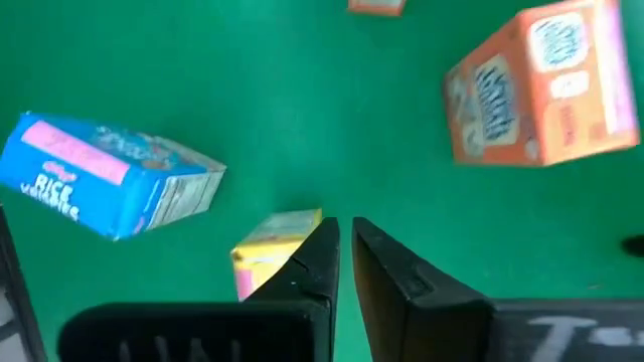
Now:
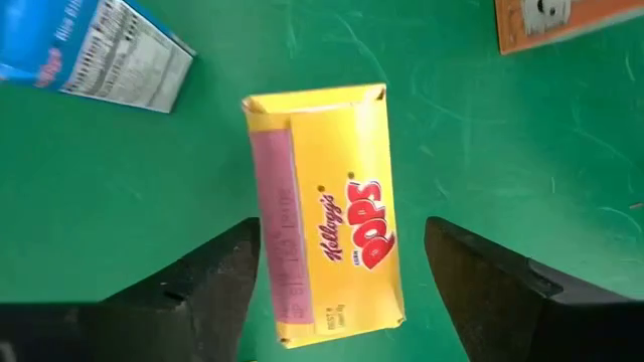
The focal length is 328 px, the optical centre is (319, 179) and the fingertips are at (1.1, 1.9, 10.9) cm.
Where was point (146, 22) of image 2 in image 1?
[190, 176]
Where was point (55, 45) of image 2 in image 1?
[143, 215]
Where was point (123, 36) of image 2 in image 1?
[176, 192]
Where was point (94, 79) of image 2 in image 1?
[160, 218]
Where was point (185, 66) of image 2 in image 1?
[218, 179]
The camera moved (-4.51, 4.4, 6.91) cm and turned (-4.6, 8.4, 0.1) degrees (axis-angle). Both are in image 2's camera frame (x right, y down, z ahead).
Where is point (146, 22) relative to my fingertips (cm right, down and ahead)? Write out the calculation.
In image 1: (190, 176)
Lens distortion: small
Without the rotation = (190, 176) rotated by (4.6, -8.4, -0.1) degrees = (130, 149)
Disparity in y = 149 - 22 = 127 px
Pixels from centre = 149 - 179 = -30 px
Depth = (focal length * move down - pixels from centre * move ahead) / disparity = (328 * 4.4 - (-30) * 6.91) / 127 = (1443.2 - (-207.3)) / 127 = 1650.5 / 127 = 13.0 cm
Right of the camera = (x - centre x) * depth / focal length = (146 - 319) * 13.0 / 328 = -6.9 cm
Down from the camera = (y - centre y) * depth / focal length = (22 - 179) * 13.0 / 328 = -6.2 cm
Offset = (right, down, depth) - fingertips = (-6.9, -6.2, 13.0) - (1.1, 1.9, 10.9) = (-8.0, -8.1, 2.1) cm
If I closed now, would that point be between the fingertips? no
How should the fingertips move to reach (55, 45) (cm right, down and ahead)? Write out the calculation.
In image 1: (143, 215)
Lens distortion: small
Without the rotation = (143, 215) rotated by (4.6, -8.4, -0.1) degrees = (77, 191)
Disparity in y = 191 - 45 = 146 px
Pixels from centre = 191 - 179 = 12 px
Depth = (focal length * move down - pixels from centre * move ahead) / disparity = (328 * 4.4 - 12 * 6.91) / 146 = (1443.2 - 82.92) / 146 = 1360.28 / 146 = 9.3 cm
Right of the camera = (x - centre x) * depth / focal length = (55 - 319) * 9.3 / 328 = -7.5 cm
Down from the camera = (y - centre y) * depth / focal length = (45 - 179) * 9.3 / 328 = -3.8 cm
Offset = (right, down, depth) - fingertips = (-7.5, -3.8, 9.3) - (1.1, 1.9, 10.9) = (-8.6, -5.7, -1.6) cm
If I closed now, would that point be between the fingertips? no
